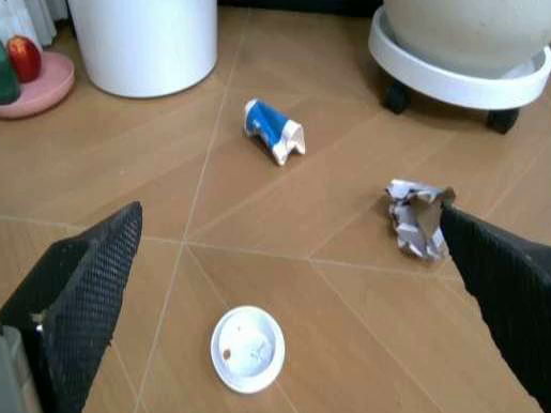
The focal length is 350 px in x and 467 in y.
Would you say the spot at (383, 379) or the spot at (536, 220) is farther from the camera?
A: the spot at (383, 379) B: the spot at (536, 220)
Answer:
B
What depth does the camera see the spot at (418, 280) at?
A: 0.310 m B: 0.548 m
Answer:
B
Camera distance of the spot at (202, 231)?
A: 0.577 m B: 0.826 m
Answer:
A
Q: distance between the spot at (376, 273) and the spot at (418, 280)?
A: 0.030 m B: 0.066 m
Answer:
B
